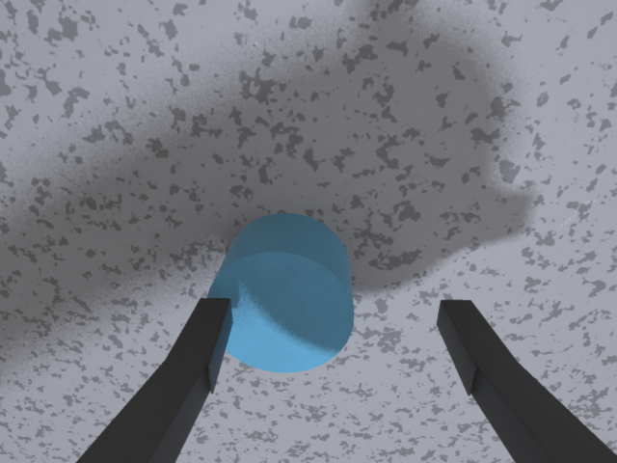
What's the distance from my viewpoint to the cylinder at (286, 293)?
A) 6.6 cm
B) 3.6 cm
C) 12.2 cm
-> C) 12.2 cm
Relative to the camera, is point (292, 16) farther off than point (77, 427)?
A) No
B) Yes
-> A) No
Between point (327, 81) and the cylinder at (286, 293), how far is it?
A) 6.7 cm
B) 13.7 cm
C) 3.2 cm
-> A) 6.7 cm
